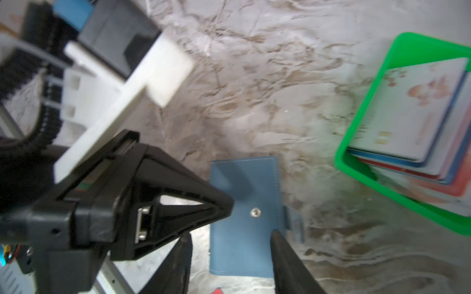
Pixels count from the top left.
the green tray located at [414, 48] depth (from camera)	5.8 inches
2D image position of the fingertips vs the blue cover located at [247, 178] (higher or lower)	Lower
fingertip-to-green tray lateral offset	Right: 6.4 inches
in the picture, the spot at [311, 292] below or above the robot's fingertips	Below
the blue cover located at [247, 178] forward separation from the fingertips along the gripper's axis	3.0 inches
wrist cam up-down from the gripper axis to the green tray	Up: 3.7 inches
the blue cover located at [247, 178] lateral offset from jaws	Right: 0.6 inches
